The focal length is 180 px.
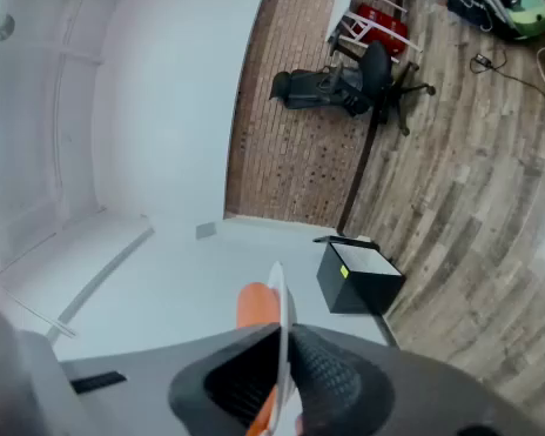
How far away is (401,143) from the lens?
1.24 metres

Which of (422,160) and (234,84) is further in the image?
(234,84)

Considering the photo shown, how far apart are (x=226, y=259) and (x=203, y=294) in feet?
1.45

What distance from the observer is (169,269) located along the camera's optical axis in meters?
1.26

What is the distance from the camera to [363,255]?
1.34 meters

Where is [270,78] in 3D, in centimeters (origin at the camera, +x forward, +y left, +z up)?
(150.5, 4.1, 136.7)

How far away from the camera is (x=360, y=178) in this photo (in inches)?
72.87

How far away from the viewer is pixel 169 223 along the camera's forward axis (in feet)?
5.61

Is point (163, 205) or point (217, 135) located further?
point (163, 205)

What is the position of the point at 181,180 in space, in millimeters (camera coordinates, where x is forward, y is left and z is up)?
(1704, 921, 386)

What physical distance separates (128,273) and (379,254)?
1983 mm

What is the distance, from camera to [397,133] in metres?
1.30

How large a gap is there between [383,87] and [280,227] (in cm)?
158.9

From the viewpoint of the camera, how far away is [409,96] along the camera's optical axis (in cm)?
113.1

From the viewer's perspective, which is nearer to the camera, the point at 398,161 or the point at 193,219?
the point at 398,161

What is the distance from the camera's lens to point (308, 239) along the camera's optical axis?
1897 mm

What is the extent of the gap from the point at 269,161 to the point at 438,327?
192.2 centimetres
